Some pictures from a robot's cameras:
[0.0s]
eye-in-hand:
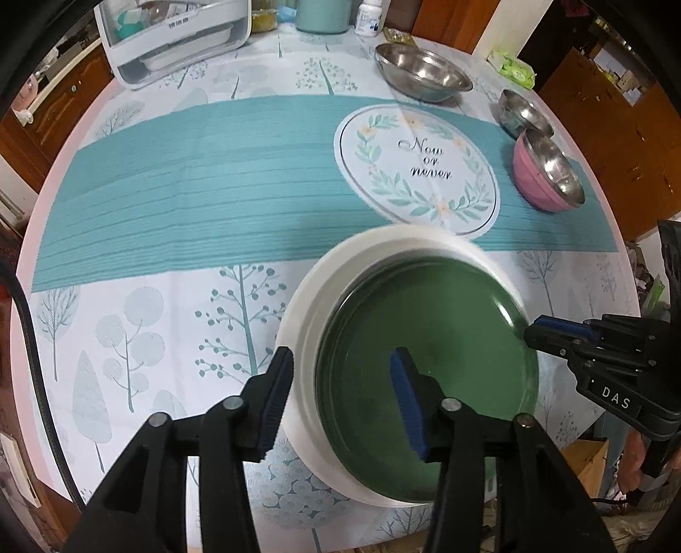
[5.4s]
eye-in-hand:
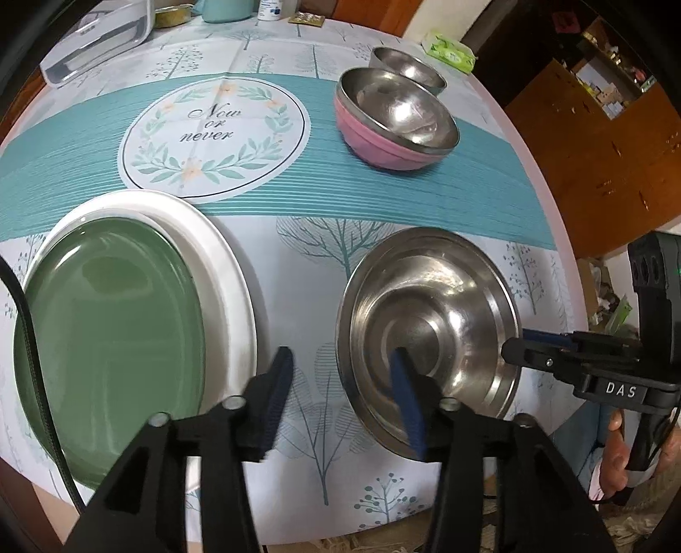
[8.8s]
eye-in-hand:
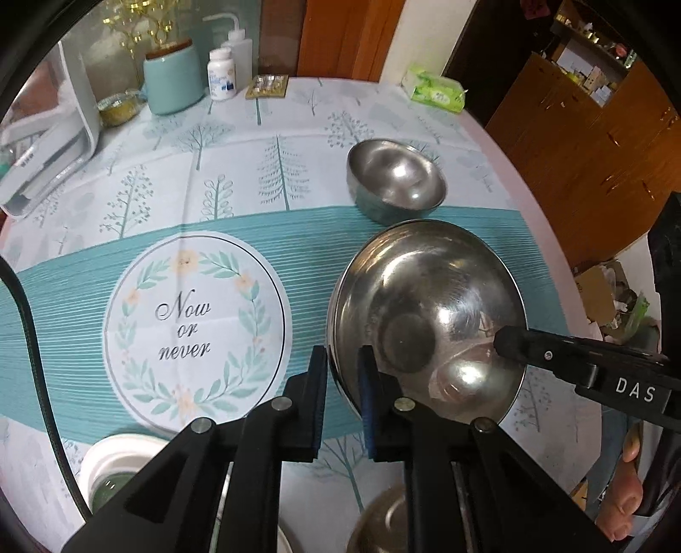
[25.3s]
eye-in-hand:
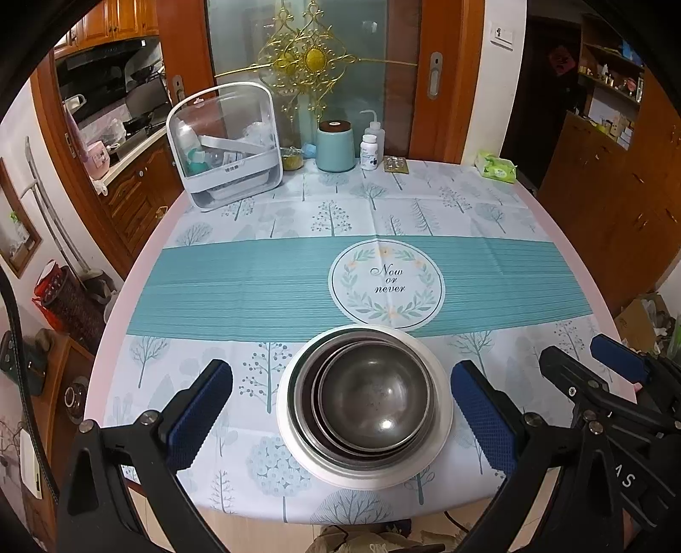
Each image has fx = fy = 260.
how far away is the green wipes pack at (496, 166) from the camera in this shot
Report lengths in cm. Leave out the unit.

68.3

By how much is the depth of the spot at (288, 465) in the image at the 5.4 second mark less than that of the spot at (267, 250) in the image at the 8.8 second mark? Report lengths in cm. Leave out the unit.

10.5

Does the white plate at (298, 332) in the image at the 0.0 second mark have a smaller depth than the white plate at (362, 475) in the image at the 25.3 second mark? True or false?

True

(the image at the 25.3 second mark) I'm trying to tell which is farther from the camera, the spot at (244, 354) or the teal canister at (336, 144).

teal canister at (336, 144)

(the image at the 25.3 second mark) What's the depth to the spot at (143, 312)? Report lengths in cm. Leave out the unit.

40.4

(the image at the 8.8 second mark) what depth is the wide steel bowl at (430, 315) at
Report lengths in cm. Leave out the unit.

15.6

